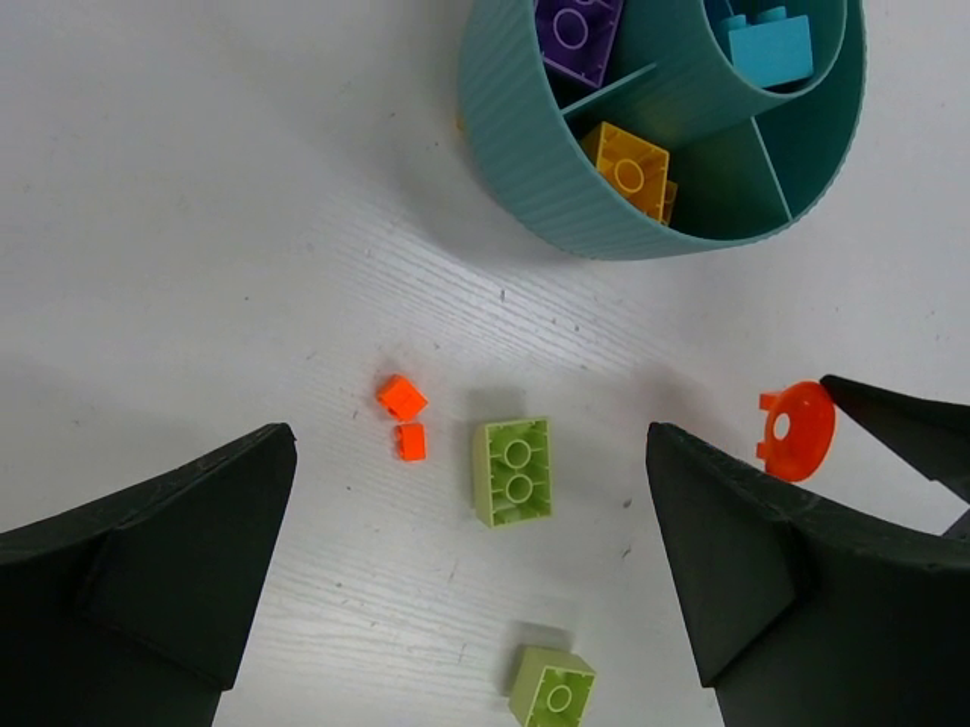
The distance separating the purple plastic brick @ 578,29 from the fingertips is 14.9 centimeters.
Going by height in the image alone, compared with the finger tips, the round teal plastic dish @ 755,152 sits higher.
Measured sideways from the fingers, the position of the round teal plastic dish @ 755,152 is 10.6 centimeters to the right.
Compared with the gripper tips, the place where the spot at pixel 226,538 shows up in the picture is lower.
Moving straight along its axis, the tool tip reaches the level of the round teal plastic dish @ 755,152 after 12.1 centimeters.
